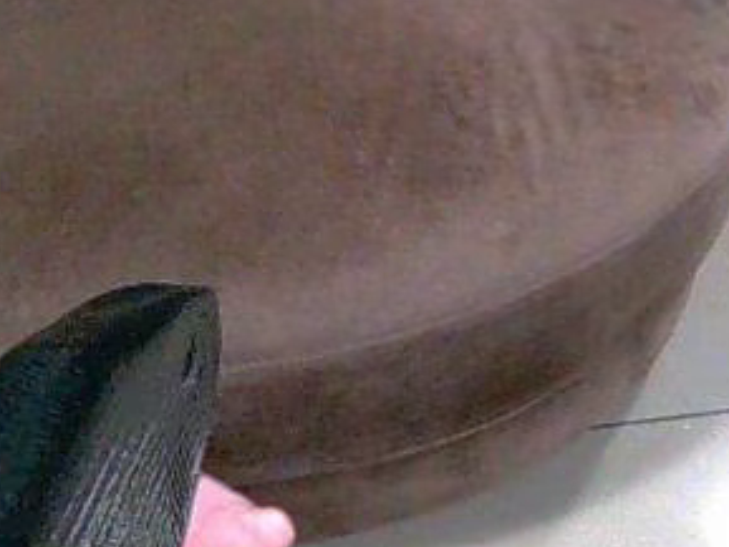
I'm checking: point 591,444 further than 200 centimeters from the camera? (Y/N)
N

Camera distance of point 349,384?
The distance from the camera to point 349,384 is 55.5 centimeters.

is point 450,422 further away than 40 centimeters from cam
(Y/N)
Y

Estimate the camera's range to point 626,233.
From the viewpoint of this photo, point 626,233 is 55.9 centimeters away.

